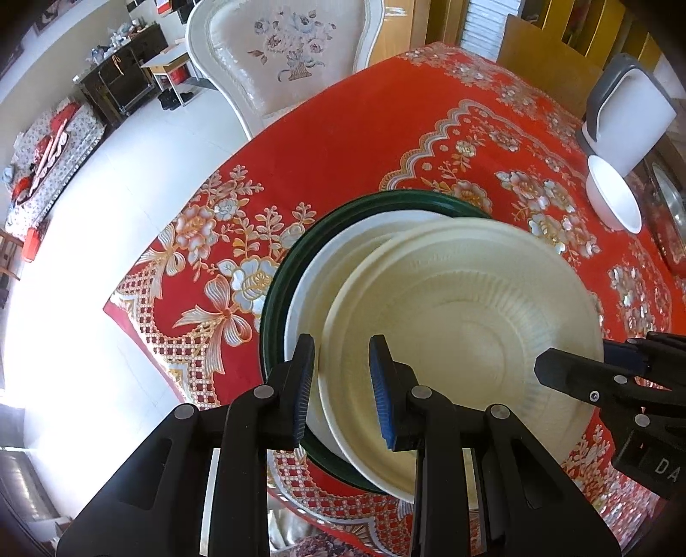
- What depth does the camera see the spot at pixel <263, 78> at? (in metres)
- 0.498 metres or so.
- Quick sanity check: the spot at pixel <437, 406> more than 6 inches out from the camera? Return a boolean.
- False
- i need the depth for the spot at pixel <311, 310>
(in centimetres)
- Its depth is about 12.8 centimetres.
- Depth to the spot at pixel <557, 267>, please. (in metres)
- The spot at pixel <557, 267> sits about 0.108 metres away.
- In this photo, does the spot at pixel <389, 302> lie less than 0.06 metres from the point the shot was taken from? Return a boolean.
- False
